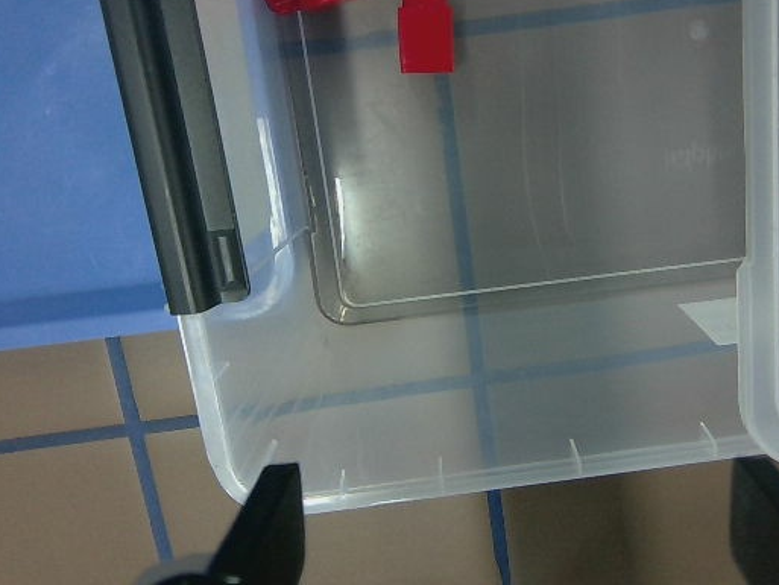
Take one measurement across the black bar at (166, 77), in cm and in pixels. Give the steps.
True size ≈ 3.2 cm
Edge pixels: (119, 87), (206, 69)
Size in pixels = √((206 − 119)² + (87 − 69)²) = 89 px
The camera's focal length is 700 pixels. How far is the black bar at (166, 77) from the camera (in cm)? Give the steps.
Distance from the camera = focal length × true size / size in pixels = 700 × 3.2 / 89 = 25.2 cm
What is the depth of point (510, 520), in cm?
51.2
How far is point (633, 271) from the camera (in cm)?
47.2
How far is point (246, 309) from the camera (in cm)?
33.4
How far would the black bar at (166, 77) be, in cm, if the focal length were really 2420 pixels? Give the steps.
Distance from the camera = focal length × true size / size in pixels = 2420 × 3.2 / 89 = 87.0 cm
